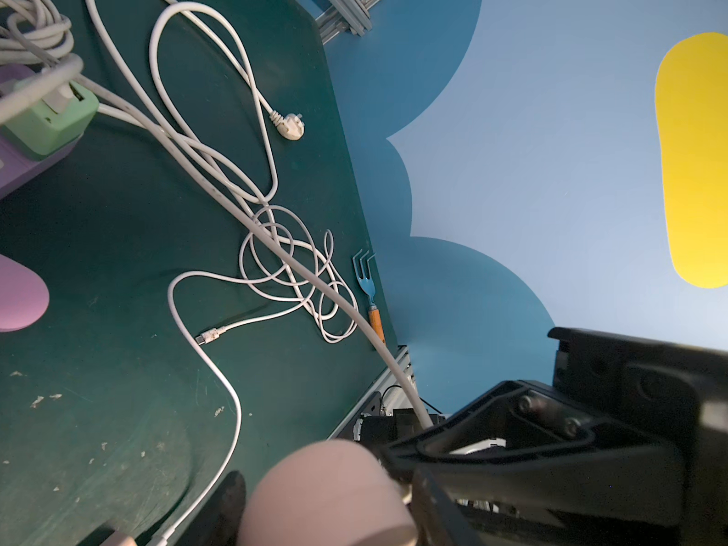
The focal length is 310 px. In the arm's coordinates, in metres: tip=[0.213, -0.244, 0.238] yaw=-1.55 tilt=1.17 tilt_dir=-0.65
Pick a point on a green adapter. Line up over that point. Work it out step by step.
Green adapter: pixel (40, 131)
Where the gripper would land: (63, 443)
Error right in the image ≈ -0.068 m
Error up in the image ≈ 0.164 m
Image right, in the arm's axes = (cos(yaw), sin(yaw)) = (cos(-1.55), sin(-1.55)) = (0.021, -1.000)
Image up, in the arm's axes = (-sin(yaw), cos(yaw)) = (1.000, 0.021)
Move = error right × image right + error up × image up = -0.068 × (0.021, -1.000) + 0.164 × (1.000, 0.021) = (0.163, 0.071) m
Goal = tip + move = (0.213, -0.244) + (0.163, 0.071) = (0.376, -0.173) m
Distance to move = √(0.163² + 0.071²) = 0.178 m
Lined up before moving (within 0.02 m)? 0.178 ≥ 0.02, so no
